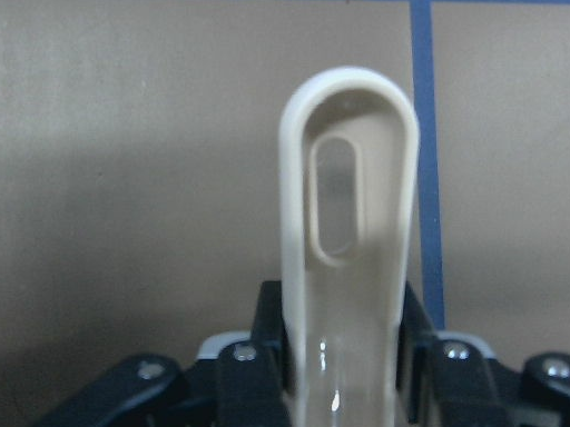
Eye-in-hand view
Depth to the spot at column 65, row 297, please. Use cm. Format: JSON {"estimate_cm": 20.0}
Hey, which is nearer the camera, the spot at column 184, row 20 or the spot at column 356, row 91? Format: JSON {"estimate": "spot at column 356, row 91"}
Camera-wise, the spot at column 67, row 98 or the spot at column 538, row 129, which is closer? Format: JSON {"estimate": "spot at column 67, row 98"}
